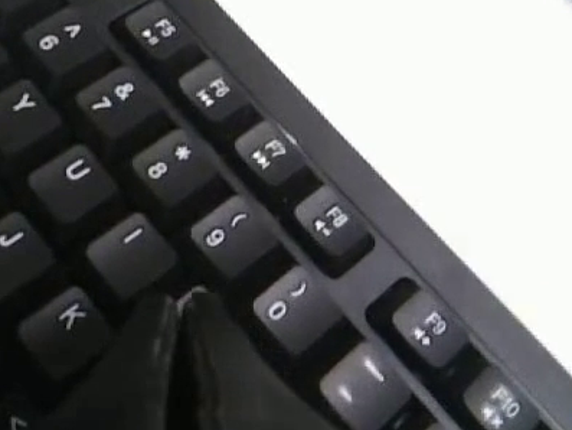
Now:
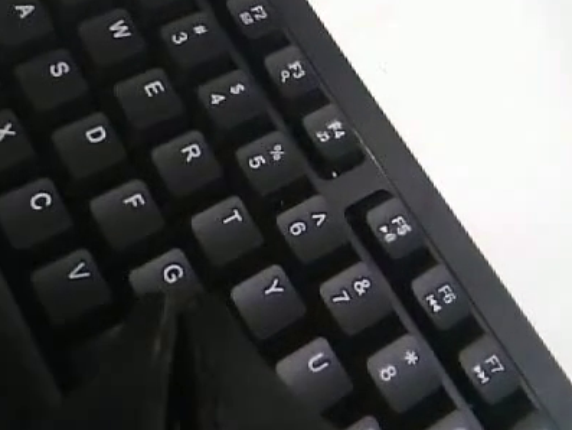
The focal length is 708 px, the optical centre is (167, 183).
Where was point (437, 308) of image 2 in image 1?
[210, 101]
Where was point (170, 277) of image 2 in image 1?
out of view
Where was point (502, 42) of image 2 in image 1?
out of view
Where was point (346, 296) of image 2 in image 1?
[107, 101]
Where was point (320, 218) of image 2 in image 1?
[75, 28]
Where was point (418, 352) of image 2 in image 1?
[190, 146]
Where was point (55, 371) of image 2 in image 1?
out of view
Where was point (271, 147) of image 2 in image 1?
out of view
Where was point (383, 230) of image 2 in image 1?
[147, 32]
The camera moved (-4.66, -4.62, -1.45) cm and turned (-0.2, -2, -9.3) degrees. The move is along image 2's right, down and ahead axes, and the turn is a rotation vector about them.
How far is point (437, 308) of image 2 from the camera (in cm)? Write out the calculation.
In image 1: (210, 101)
Lens distortion: small
With the camera's turn undone = (210, 101) rotated by (0.2, 2, 9.3) degrees = (248, 108)
Parallax in y = 108 − 308 = -200 px
Pixels from centre = 108 − 183 = -75 px
Depth = (focal length × move down − pixels from centre × move ahead) / parallax = (708 × (-4.62) − (-75) × (-1.45)) / (-200) = (-3270.96 − 108.75) / (-200) = -3379.71 / (-200) = 16.9 cm
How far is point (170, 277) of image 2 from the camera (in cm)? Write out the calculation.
In image 1: out of view, so can't triangulate
Estimated depth ≈ 16.2 cm
